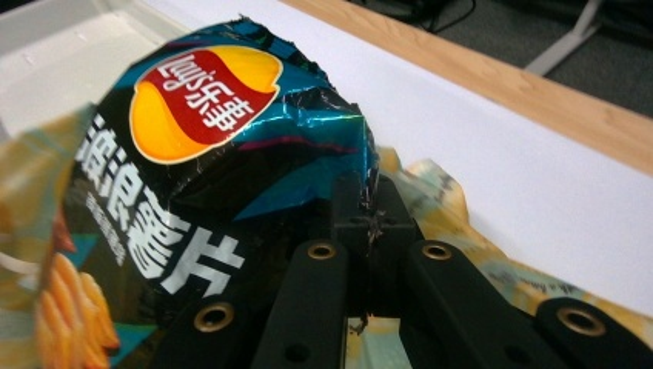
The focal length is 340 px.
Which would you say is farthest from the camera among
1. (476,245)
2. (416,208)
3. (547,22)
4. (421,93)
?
(547,22)

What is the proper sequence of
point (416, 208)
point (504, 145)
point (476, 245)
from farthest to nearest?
point (504, 145) → point (416, 208) → point (476, 245)

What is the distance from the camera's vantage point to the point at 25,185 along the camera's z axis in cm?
15.0

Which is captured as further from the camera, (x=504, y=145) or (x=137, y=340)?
(x=504, y=145)

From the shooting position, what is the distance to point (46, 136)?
16.2 cm

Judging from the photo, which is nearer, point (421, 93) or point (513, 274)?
point (513, 274)

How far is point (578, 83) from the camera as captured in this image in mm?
1162

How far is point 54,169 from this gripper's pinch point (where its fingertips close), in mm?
149

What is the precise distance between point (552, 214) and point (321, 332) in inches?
9.01

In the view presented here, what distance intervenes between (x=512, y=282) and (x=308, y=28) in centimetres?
35.6

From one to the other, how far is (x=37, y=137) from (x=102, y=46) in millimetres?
317

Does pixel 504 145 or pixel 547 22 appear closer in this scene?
pixel 504 145

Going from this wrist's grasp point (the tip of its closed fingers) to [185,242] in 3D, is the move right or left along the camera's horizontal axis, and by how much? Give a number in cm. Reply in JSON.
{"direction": "left", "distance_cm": 4.2}

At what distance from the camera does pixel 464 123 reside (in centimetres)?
27.5

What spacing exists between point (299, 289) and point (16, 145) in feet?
0.55

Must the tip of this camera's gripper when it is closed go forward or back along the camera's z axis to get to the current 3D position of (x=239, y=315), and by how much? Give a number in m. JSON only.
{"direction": "back", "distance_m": 0.055}

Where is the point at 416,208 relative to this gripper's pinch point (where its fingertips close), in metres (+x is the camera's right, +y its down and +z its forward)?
(0.037, 0.006, 0.057)

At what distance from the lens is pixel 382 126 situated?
0.28m

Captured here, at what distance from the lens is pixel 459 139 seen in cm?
26.7

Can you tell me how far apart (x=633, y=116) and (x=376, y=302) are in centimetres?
33.9

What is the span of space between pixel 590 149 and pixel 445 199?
0.529 ft

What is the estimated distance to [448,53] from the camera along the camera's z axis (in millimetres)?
363

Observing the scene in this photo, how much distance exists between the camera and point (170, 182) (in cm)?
7.6

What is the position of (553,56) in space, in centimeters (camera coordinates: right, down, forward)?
(83.9, -47.3, 122.3)

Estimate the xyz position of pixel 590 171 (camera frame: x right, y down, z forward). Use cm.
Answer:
(18.9, -0.9, 23.8)

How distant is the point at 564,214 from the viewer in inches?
8.71

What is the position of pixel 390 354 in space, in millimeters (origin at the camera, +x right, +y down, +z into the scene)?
(34, 89, 174)
